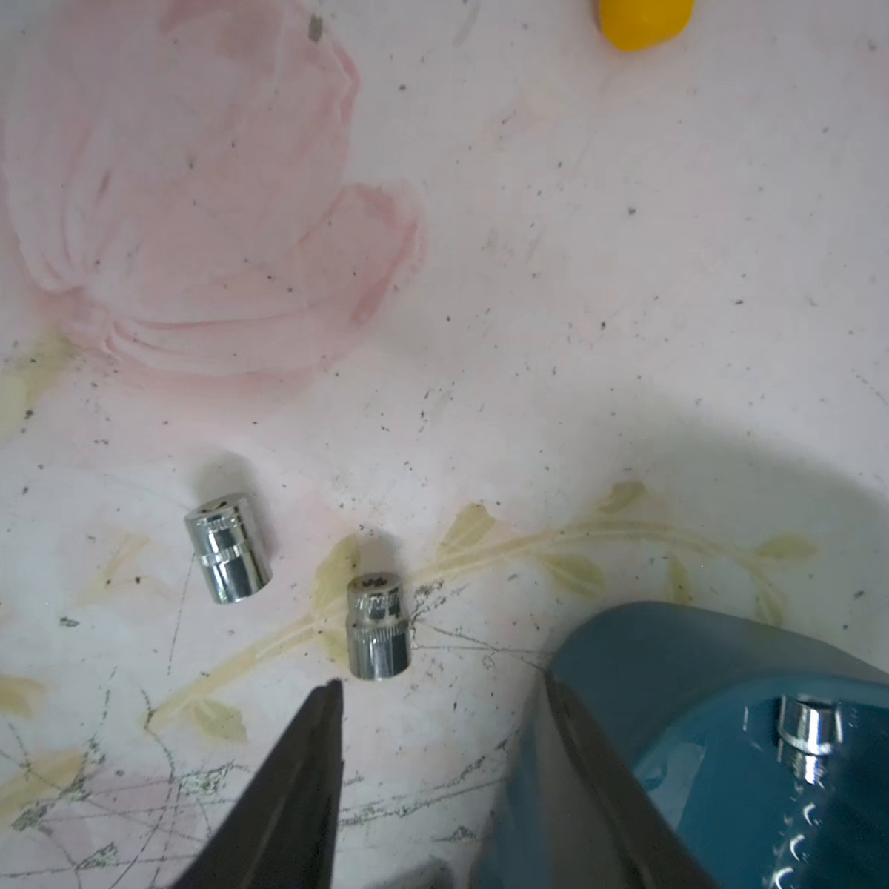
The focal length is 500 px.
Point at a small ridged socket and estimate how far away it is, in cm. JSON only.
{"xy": [380, 646], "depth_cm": 15.1}
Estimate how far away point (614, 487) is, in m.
0.179
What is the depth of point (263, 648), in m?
0.164
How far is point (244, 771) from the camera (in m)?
0.169
